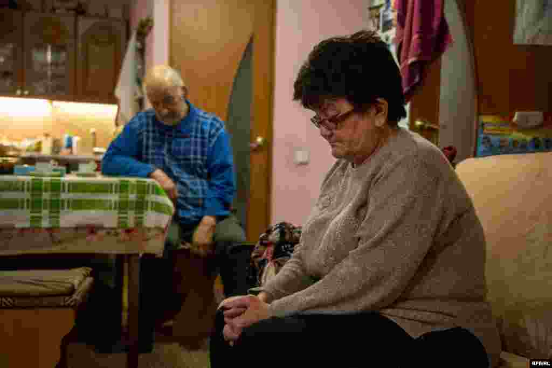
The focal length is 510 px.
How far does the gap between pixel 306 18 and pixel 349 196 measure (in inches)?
102

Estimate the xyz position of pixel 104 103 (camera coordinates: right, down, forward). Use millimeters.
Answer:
(-1689, -798, 4992)

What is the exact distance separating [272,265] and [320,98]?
534 mm

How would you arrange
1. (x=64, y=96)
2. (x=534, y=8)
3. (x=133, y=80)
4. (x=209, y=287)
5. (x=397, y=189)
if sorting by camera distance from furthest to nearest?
(x=64, y=96) > (x=133, y=80) > (x=209, y=287) > (x=534, y=8) > (x=397, y=189)

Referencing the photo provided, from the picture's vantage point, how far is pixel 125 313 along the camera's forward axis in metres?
2.80

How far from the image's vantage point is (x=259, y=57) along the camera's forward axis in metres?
3.44

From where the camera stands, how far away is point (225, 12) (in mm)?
3383

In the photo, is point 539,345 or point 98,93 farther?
point 98,93

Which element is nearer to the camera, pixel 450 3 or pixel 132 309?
pixel 132 309

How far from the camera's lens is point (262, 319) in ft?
3.38

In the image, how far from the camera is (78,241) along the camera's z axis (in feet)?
5.92

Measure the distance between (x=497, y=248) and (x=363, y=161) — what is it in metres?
0.43

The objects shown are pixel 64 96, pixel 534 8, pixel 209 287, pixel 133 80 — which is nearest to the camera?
pixel 534 8

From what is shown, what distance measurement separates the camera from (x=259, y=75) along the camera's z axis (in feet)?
11.3

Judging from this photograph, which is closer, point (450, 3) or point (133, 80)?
point (450, 3)

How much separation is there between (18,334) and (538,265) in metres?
1.52

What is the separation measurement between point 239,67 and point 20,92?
101 inches

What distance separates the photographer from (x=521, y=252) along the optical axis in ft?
4.05

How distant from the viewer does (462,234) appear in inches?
41.2

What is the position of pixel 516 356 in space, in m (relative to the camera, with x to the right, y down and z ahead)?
(0.53, 0.38, 1.12)

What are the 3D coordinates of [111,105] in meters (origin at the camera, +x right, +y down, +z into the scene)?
(-1.66, -0.79, 5.10)

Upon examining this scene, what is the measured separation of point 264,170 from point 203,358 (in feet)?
5.13

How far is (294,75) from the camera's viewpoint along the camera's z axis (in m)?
3.47
